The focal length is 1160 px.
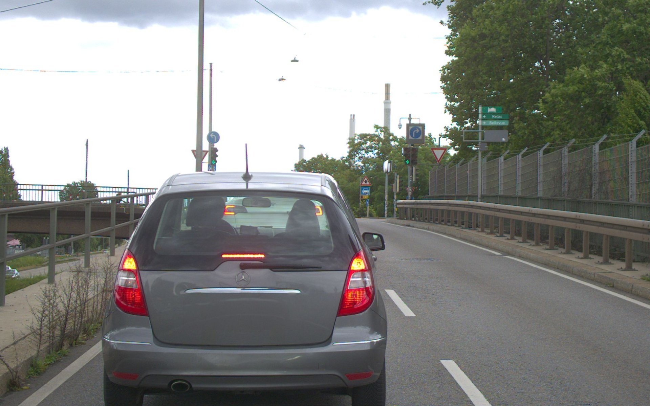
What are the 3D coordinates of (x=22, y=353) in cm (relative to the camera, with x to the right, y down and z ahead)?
(-239, 122, 923)

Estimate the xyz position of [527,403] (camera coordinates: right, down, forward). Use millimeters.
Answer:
(1436, 1431, 8151)

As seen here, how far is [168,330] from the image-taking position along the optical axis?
266 inches

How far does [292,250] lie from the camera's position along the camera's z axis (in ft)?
23.1

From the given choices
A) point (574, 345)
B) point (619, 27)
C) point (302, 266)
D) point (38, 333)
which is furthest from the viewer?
point (619, 27)

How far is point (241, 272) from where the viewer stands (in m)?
6.79

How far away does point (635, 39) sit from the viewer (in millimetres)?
33223

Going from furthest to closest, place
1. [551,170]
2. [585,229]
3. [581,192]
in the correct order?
1. [551,170]
2. [581,192]
3. [585,229]

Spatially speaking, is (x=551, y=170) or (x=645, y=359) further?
(x=551, y=170)

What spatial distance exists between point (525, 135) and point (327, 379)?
34.2m

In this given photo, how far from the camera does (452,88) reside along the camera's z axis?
148ft

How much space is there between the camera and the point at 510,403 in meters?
8.12

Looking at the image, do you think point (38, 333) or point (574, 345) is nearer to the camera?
point (38, 333)

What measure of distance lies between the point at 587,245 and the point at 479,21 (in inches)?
767

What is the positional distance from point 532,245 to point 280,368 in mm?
19118

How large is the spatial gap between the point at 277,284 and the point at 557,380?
3.20 metres

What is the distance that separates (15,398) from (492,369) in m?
3.91

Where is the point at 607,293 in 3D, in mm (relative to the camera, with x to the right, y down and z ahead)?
(3899, 1289, 15894)

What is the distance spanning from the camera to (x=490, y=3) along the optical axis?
44.8 m

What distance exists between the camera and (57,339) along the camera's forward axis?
933 centimetres

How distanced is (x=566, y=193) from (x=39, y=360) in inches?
745

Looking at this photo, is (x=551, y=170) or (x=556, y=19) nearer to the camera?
(x=551, y=170)

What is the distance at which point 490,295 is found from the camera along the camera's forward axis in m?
15.4
